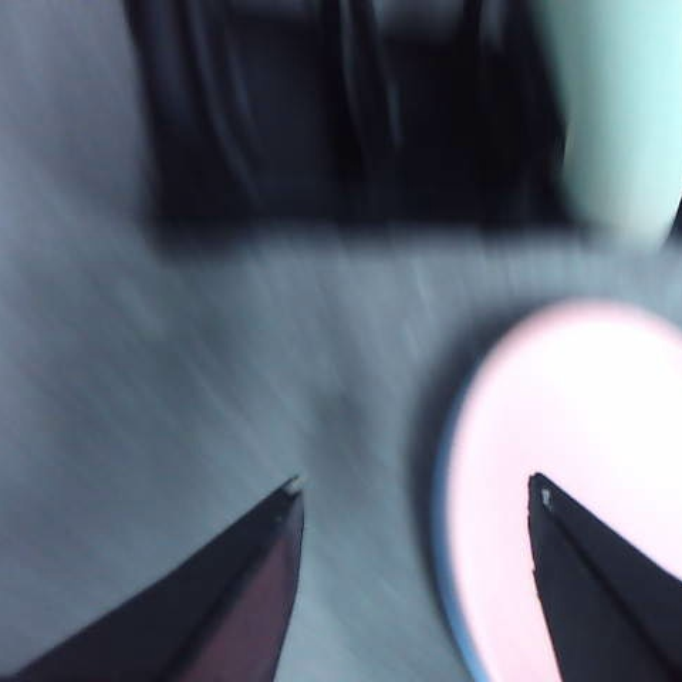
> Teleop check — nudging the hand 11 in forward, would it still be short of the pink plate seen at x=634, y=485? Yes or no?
No.
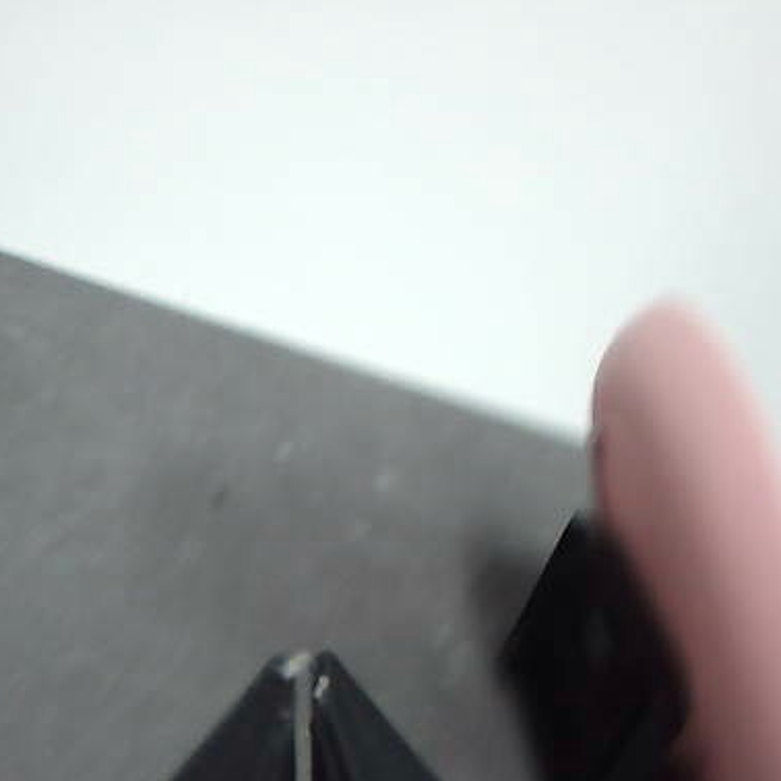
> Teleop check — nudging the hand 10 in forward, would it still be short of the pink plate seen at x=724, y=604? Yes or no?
No.
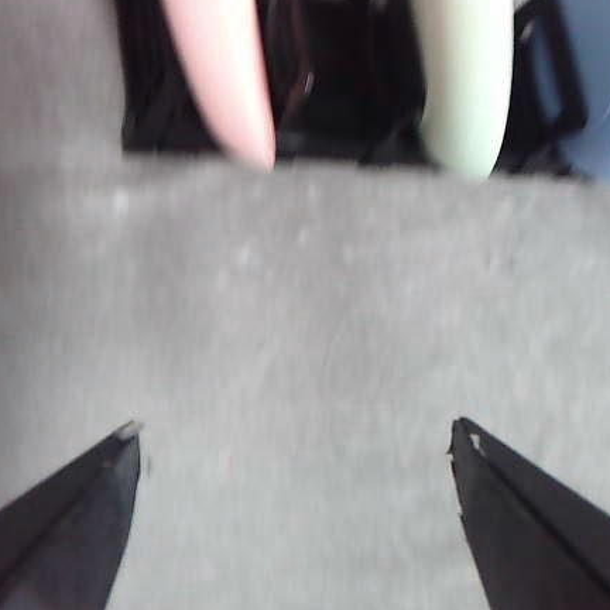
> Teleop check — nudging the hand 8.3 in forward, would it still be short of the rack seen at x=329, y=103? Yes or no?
Yes.
